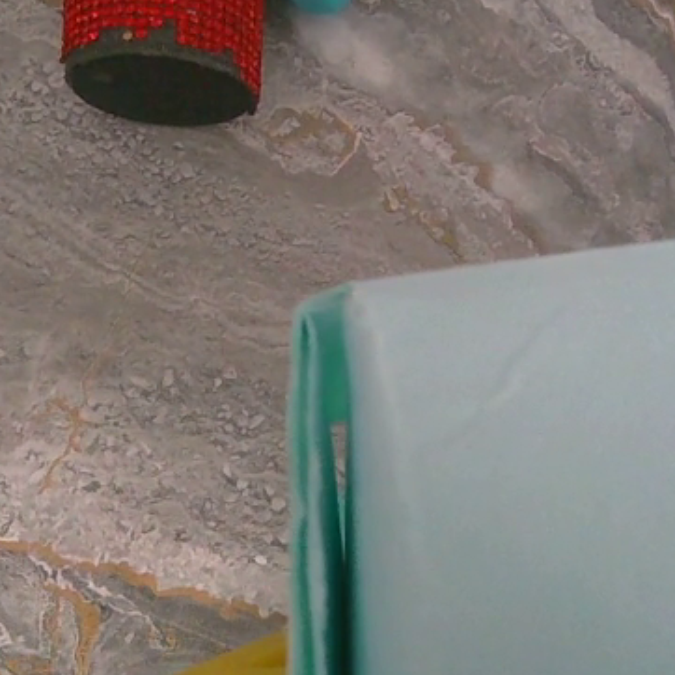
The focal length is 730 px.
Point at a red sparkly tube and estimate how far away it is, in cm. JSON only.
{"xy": [161, 17], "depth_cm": 13.0}
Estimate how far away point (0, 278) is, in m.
0.158
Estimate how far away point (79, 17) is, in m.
0.134
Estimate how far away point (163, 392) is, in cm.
16.6
